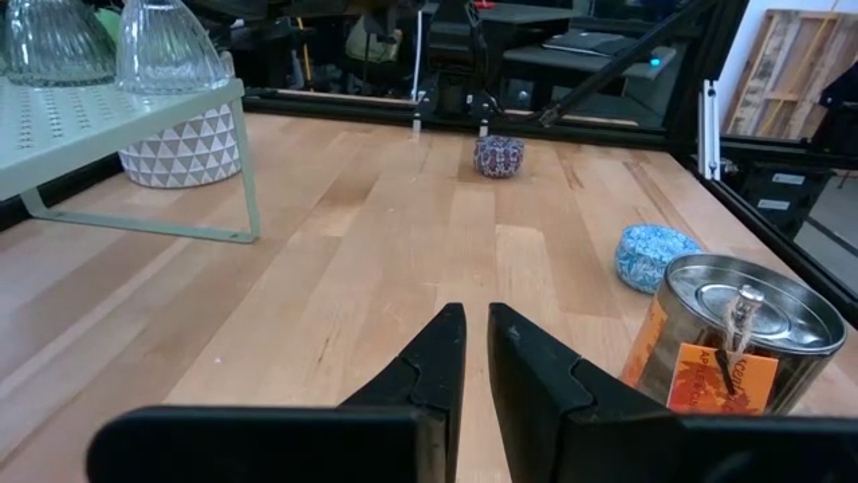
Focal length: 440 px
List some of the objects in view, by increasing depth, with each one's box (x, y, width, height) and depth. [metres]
metal tin can: [622, 254, 224, 161]; 0.206 m
light green metal rack: [0, 79, 260, 164]; 0.207 m
clear ribbed glass: [117, 0, 111, 94]; 0.279 m
clear ribbed glass: [5, 0, 110, 87]; 0.285 m
blue round container: [615, 224, 87, 70]; 0.354 m
white geometric pot: [119, 105, 122, 83]; 0.467 m
purple patterned ball: [473, 136, 51, 42]; 0.526 m
black storage box: [723, 162, 111, 75]; 0.705 m
laptop: [542, 30, 95, 28]; 1.278 m
wooden pallet: [723, 9, 135, 131]; 3.191 m

